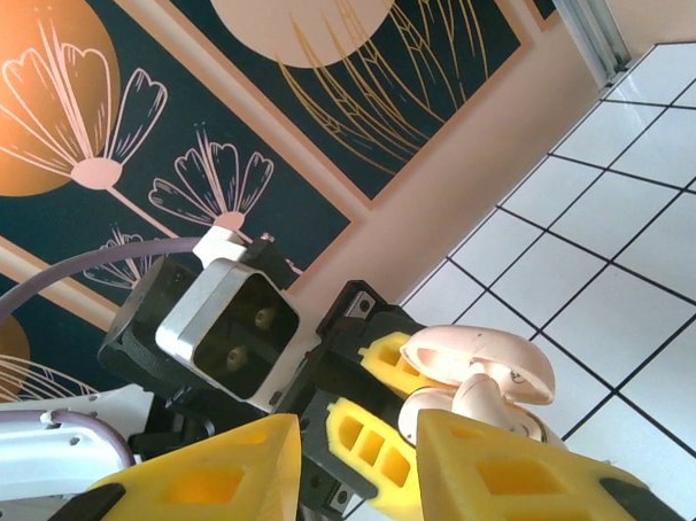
- Estimate the distance from the camera to the case at column 486, row 371. Tell me briefly.
- 141 millimetres.
- Depth to the point at column 678, row 137, please. Tell me briefly.
- It's about 498 millimetres away.
- How far into the scene is the point at column 69, row 199, counting from the camera? Tell me briefly.
- Its depth is about 560 millimetres.
- Not the pixel distance, the real one: how far is the point at column 69, row 199 from the case at column 486, row 371? Tell me briefly.
- About 583 millimetres apart.
- Check: the point at column 121, row 233 nearer than 200 millimetres to camera? (Y/N)
- N.
